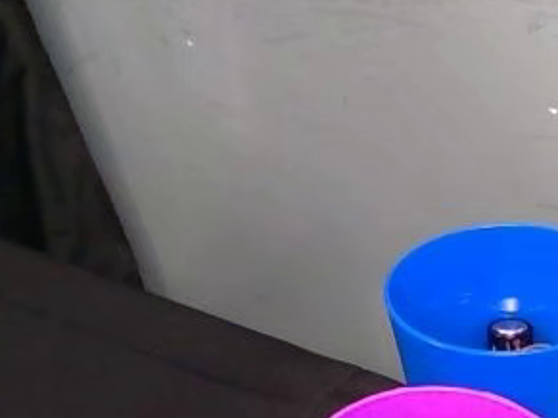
Is the camera closer to the surface at (374, 94) than to the surface at (12, 275)? Return a boolean. -> false
Please compare the surface at (48, 399) and the blue cup and say which is nearer to the camera. Answer in a sentence. -> Weighing the surface at (48, 399) against the blue cup for camera distance, the nearer is the blue cup.
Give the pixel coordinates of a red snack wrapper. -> I can't answer that: there isn't a red snack wrapper in the photo.
